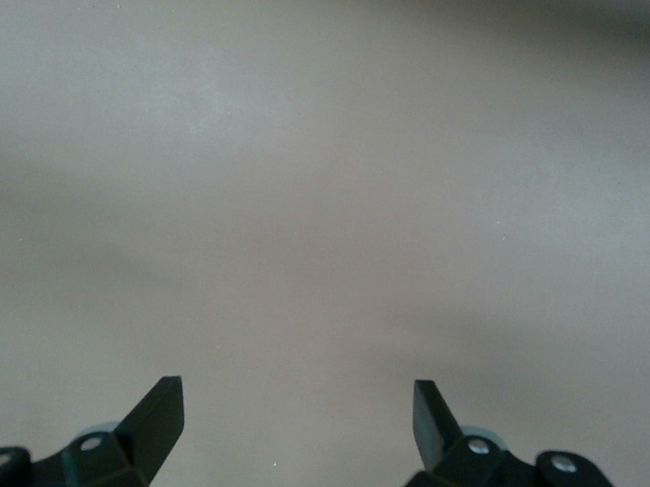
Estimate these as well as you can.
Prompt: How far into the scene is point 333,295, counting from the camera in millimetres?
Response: 563 mm.

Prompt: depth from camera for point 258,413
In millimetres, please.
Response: 592 mm.

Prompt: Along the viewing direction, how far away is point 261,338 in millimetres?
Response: 577 mm.

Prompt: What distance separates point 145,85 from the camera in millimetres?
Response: 539 mm.

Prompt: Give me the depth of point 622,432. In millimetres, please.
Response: 559 mm.

